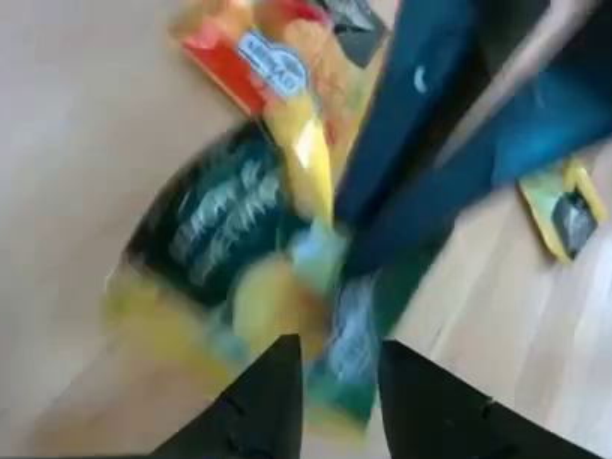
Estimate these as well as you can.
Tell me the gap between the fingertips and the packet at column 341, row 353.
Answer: 0.2 centimeters
